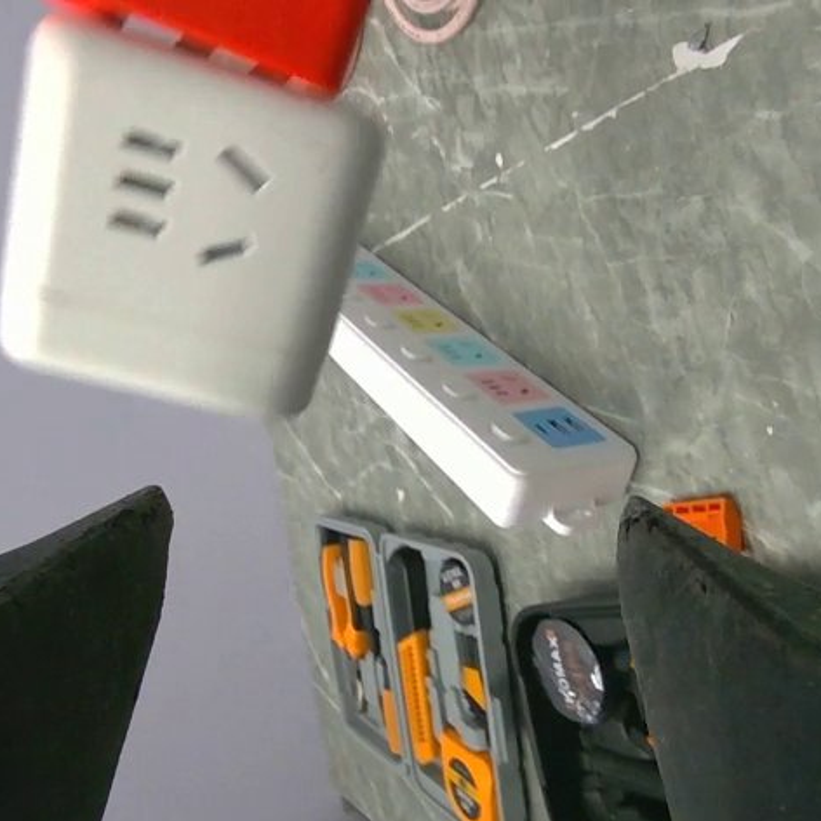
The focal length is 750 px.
**Question:** If a hook dragged the white cube adapter located at (x=193, y=186) horizontally until it reached the nearer side edge of the picture, would it move left or right?
**Answer:** Left.

**Question:** Sliding the camera sideways to centre the white cube adapter located at (x=193, y=186), which way should it move, right or left?
**Answer:** Left.

